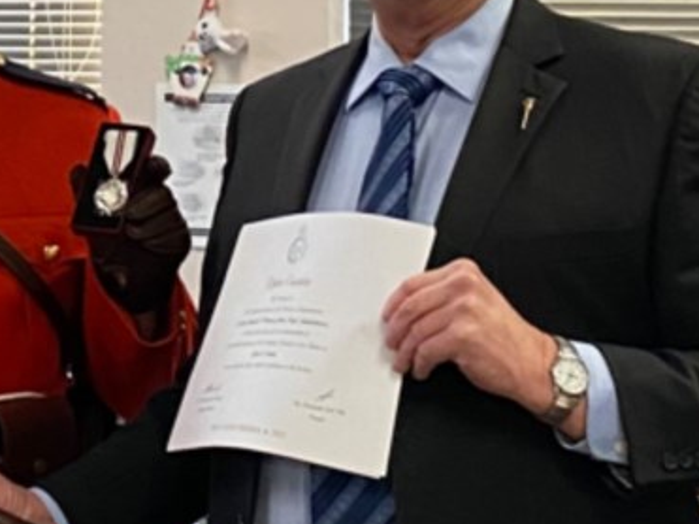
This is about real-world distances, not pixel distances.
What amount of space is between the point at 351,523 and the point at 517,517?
154mm

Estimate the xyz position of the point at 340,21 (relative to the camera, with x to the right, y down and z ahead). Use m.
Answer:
(-0.02, -0.52, 3.79)

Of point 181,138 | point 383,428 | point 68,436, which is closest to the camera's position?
point 383,428

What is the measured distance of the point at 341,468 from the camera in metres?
1.47

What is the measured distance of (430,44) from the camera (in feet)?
5.49

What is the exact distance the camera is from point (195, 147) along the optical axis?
3.79 meters

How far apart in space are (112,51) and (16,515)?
2351mm

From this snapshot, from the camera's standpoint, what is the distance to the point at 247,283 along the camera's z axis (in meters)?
1.61

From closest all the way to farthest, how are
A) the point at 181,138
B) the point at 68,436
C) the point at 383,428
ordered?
1. the point at 383,428
2. the point at 68,436
3. the point at 181,138

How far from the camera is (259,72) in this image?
3.77 m

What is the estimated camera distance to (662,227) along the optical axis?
60.4 inches

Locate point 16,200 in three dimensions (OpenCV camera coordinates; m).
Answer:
(-0.35, -0.06, 1.83)

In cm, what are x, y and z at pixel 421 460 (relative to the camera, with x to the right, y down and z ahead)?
(6, 17, 152)

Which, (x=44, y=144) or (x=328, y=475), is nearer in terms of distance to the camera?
(x=328, y=475)

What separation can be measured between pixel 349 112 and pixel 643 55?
0.97 ft

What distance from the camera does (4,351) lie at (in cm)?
178

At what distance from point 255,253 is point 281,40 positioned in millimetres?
2189

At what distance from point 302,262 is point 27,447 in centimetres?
37

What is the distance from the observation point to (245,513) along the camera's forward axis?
1633 mm

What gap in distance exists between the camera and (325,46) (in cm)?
374

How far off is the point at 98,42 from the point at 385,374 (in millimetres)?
2632

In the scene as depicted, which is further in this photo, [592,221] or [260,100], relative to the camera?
[260,100]
